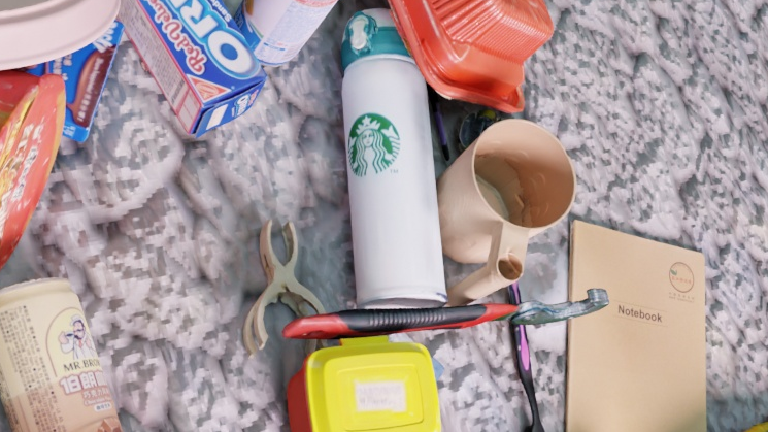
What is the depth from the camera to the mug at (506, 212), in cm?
70.8
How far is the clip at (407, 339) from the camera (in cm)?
70.4
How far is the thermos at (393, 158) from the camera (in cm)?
70.1
